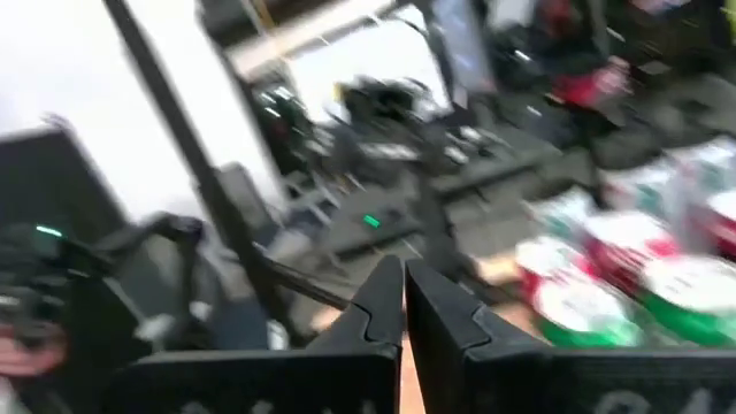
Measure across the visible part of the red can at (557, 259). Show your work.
Real size ≈ 5.2 cm
Endpoints: (521, 274), (578, 252)
Apparent size = √((578 − 521)² + (274 − 252)²) = 61 px
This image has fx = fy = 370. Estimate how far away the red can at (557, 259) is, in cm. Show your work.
Distance = focal length × real size ÷ apparent size = 370 × 5.2 ÷ 61 = 31.5 cm
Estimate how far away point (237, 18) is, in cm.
327.4
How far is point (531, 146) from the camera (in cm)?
110.2
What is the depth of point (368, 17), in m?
3.086
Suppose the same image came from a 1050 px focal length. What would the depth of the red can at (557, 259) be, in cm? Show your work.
Distance = focal length × real size ÷ apparent size = 1050 × 5.2 ÷ 61 = 89.5 cm
